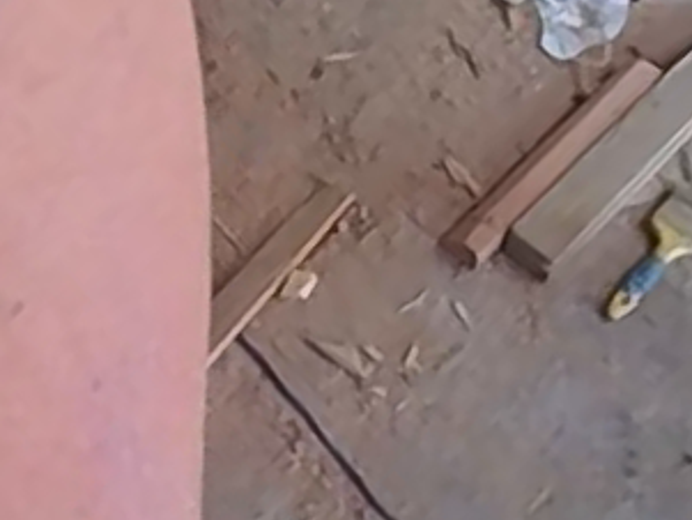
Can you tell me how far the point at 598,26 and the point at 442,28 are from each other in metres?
0.20

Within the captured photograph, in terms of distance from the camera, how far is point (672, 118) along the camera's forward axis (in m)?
1.60

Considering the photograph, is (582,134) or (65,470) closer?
(65,470)

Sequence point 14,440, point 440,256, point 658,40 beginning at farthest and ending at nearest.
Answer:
point 658,40 > point 440,256 > point 14,440

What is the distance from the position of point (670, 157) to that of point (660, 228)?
10.6cm

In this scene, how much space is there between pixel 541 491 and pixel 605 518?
65mm

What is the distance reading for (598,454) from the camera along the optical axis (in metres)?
1.35

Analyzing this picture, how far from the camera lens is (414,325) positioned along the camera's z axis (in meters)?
1.45

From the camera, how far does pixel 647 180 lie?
1.57m

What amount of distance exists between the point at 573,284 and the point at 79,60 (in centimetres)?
135.2

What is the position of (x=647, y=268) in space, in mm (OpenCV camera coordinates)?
(328, 9, 1490)

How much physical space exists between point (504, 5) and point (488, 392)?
58.5 cm

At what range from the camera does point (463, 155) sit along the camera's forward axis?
5.183 feet

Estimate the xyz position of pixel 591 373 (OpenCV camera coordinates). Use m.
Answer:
(0.256, 0.119, 1.416)

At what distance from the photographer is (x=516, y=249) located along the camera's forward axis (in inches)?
58.73

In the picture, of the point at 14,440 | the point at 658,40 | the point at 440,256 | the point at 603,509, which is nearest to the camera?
the point at 14,440

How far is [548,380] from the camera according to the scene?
140.8 cm

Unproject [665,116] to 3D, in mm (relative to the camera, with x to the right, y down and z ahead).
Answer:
(371, -168, 1589)

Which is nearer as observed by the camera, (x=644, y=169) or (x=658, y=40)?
(x=644, y=169)

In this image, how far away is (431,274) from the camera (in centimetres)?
148.0

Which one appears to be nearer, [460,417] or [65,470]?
[65,470]

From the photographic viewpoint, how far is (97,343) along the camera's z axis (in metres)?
0.17

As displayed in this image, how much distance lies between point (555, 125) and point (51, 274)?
1495 millimetres
